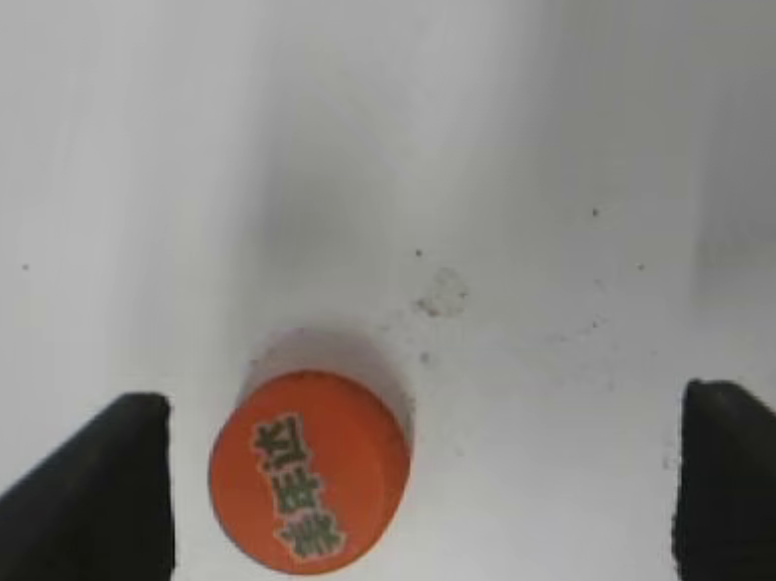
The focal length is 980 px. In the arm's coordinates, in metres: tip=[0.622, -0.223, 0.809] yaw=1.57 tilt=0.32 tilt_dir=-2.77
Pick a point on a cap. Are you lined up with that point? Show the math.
Cap: at (308, 473)
Where the gripper would land: (448, 394)
Gap right in the image ≈ -0.021 m
Gap up in the image ≈ -0.012 m
Image right, in the arm's axes = (cos(yaw), sin(yaw)) = (cos(1.57), sin(1.57)) = (0.001, 1.000)
Image up, in the arm's axes = (-sin(yaw), cos(yaw)) = (-1.000, 0.001)
Move = gap right · image right + gap up · image up = -0.021 · (0.001, 1.000) + (-0.012) · (-1.000, 0.001) = (0.012, -0.021) m
Goal = tip + move = (0.622, -0.223) + (0.012, -0.021) = (0.634, -0.244) m
Distance to move = √(0.012² + (-0.021)²) = 0.024 m
Lined up (within 0.02 m)? 0.024 ≥ 0.02, so no
